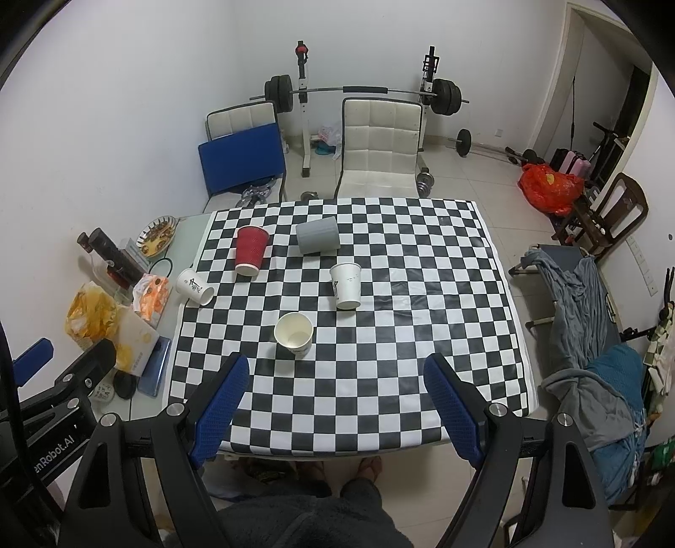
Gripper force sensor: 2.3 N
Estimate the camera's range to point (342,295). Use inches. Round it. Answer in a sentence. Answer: I'd say 23 inches.
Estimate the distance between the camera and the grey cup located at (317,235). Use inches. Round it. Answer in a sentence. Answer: Its depth is about 26 inches.
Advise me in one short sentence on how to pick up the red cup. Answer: Grip it gently around its sides so that it isn't crushed.
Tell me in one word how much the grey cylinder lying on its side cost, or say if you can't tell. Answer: Unknown
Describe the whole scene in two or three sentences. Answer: A table with a black-and-white checkered covering stands in a white-walled room, with several cups scattered on it and black and blue robot arms at the near edge. Behind it are two pale chairs and a barbell on a rack. Assorted items are piled on the left, and a folding bed or cot with grey and blue fabric is on the right.
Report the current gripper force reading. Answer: 2.3 N
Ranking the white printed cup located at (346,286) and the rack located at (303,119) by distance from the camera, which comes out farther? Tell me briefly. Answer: Farther: the rack
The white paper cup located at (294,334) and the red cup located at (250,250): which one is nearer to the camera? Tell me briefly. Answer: Looks like the white paper cup.
